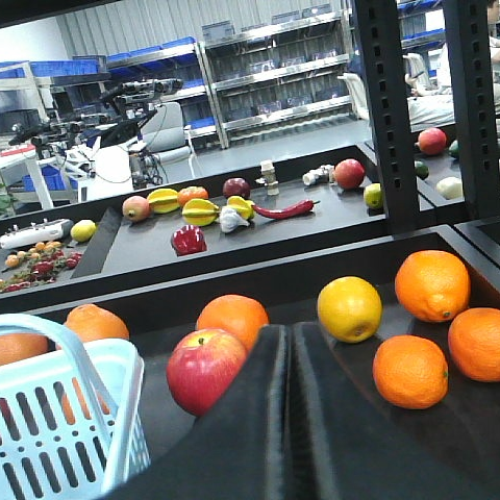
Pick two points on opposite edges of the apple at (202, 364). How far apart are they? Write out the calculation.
True size: about 9.5 cm
Edges: (176, 402), (226, 331)
Size in the image = sqrt((226 - 176)^2 + (402 - 331)^2) = 87 px
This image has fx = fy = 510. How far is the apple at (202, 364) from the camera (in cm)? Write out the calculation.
Depth = focal length * true size / size in the image = 510 * 9.5 / 87 = 55.7 cm
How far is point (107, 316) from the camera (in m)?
0.750
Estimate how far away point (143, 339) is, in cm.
82.2
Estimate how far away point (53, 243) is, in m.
1.428
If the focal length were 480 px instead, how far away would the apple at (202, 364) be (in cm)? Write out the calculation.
Depth = focal length * true size / size in the image = 480 * 9.5 / 87 = 52.4 cm
